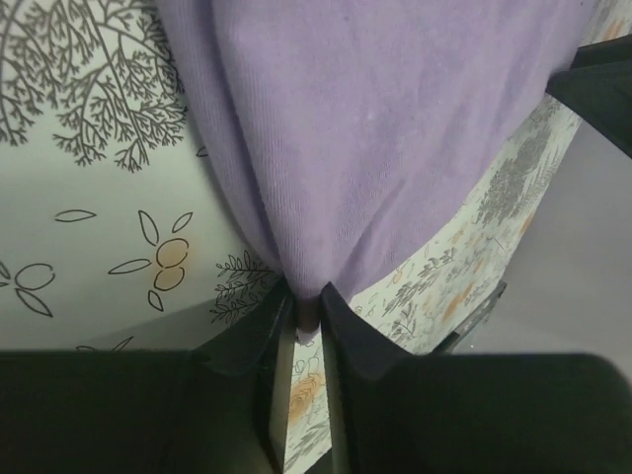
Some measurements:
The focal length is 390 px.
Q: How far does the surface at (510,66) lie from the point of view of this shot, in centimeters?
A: About 18.0 cm
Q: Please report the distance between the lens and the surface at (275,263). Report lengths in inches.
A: About 5.0 in
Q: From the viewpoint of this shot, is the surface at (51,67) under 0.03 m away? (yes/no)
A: No
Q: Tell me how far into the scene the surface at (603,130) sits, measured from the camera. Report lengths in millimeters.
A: About 244 mm
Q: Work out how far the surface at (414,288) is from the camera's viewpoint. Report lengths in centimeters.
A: About 28.2 cm
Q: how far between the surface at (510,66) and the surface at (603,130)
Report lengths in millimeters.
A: About 115 mm
